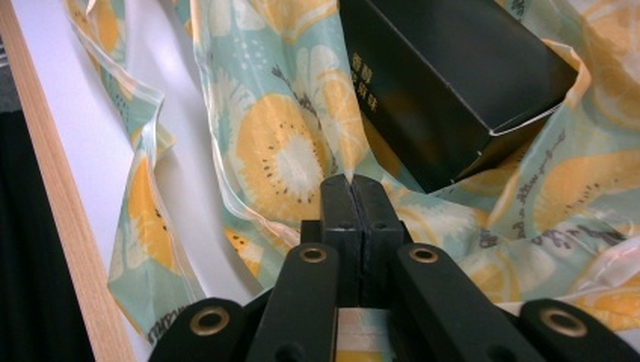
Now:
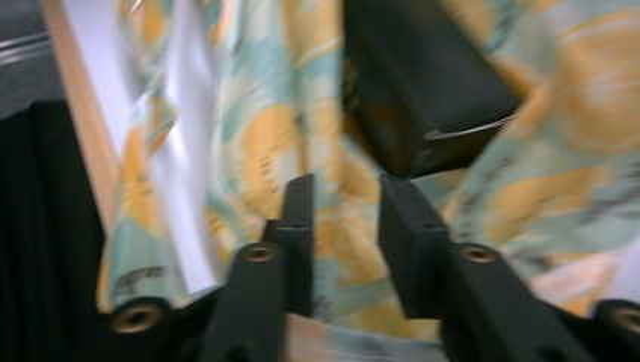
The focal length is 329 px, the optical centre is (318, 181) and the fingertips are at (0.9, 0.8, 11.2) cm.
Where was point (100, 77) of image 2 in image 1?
[54, 88]
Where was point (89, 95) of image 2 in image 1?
[43, 110]
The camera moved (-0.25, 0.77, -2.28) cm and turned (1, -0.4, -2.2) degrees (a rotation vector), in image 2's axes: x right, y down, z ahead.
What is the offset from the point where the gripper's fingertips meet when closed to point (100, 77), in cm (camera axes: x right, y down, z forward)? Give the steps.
In image 1: (54, 88)
Lens distortion: small
With the camera's turn undone = (54, 88) rotated by (-1, 0.4, 2.2) degrees = (63, 85)
Disparity in x = 63 - 100 = -37 px
Pixels from centre = 63 - 318 = -255 px
Depth = (focal length * move right - pixels from centre * move ahead) / disparity = (329 * (-0.25) - (-255) * (-2.28)) / (-37) = (-82.25 - 581.4) / (-37) = -663.65 / (-37) = 17.9 cm
Right of the camera = (x - centre x) * depth / focal length = (100 - 318) * 17.9 / 329 = -11.9 cm
Down from the camera = (y - centre y) * depth / focal length = (77 - 181) * 17.9 / 329 = -5.7 cm
From the fingertips = (right, down, depth) - fingertips = (-11.9, -5.7, 17.9) - (0.9, 0.8, 11.2) = (-12.8, -6.5, 6.7) cm
Between the fingers? no
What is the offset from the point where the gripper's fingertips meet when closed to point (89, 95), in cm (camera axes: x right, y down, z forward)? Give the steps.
In image 1: (43, 110)
Lens distortion: small
With the camera's turn undone = (43, 110) rotated by (-1, 0.4, 2.2) degrees = (51, 106)
Disparity in x = 51 - 89 = -38 px
Pixels from centre = 51 - 318 = -267 px
Depth = (focal length * move right - pixels from centre * move ahead) / disparity = (329 * (-0.25) - (-267) * (-2.28)) / (-38) = (-82.25 - 608.76) / (-38) = -691.01 / (-38) = 18.2 cm
Right of the camera = (x - centre x) * depth / focal length = (89 - 318) * 18.2 / 329 = -12.7 cm
Down from the camera = (y - centre y) * depth / focal length = (95 - 181) * 18.2 / 329 = -4.8 cm
From the fingertips = (right, down, depth) - fingertips = (-12.7, -4.8, 18.2) - (0.9, 0.8, 11.2) = (-13.6, -5.6, 7.0) cm
Between the fingers? no
